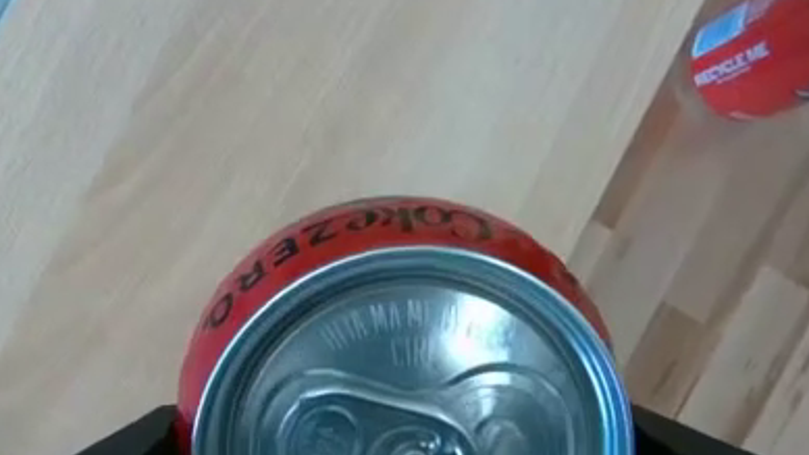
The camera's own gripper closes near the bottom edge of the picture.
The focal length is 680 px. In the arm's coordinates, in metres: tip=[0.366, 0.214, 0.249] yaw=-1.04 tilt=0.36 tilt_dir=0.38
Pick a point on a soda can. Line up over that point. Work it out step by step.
Soda can: at (408, 418)
Spot straight below the gripper: (399, 437)
Offset right in the picture ~ -0.004 m
Offset up in the picture ~ 0.007 m
Picture right, in the arm's axes = (cos(yaw), sin(yaw)) = (cos(-1.04), sin(-1.04)) = (0.506, -0.862)
Picture up, in the arm's axes = (-sin(yaw), cos(yaw)) = (0.862, 0.506)
Move = offset right * picture right + offset up * picture up = -0.004 * (0.506, -0.862) + 0.007 * (0.862, 0.506) = (0.004, 0.007) m
New position = tip + move = (0.366, 0.214) + (0.004, 0.007) = (0.370, 0.221) m
Length of the move = sqrt(0.004**2 + 0.007**2) = 0.008 m
Lined up already (within 0.02 m)? 0.008 < 0.02, so yes
